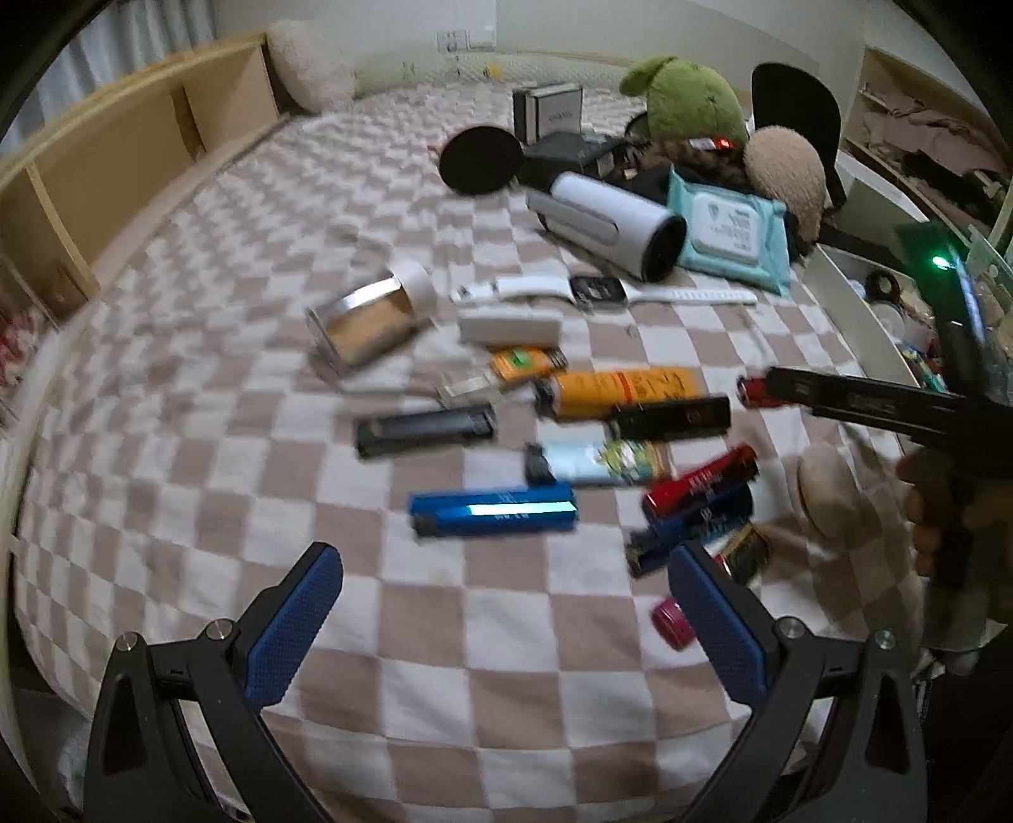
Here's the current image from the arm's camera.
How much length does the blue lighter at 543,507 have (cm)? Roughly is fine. 8 cm
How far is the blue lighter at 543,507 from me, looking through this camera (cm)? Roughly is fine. 18 cm
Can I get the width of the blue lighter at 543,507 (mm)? 21 mm
